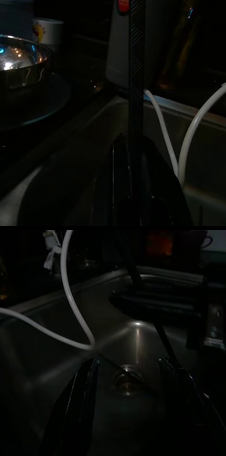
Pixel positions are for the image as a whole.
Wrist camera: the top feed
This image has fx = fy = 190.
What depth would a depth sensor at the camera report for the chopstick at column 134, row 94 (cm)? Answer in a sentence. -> That's 8.1 centimeters.
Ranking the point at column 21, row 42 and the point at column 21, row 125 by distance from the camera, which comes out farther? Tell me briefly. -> Probably the point at column 21, row 42.
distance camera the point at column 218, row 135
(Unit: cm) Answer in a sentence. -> That's 40.5 centimeters.
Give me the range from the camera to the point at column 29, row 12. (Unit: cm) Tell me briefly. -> Depth: 50.7 centimeters.
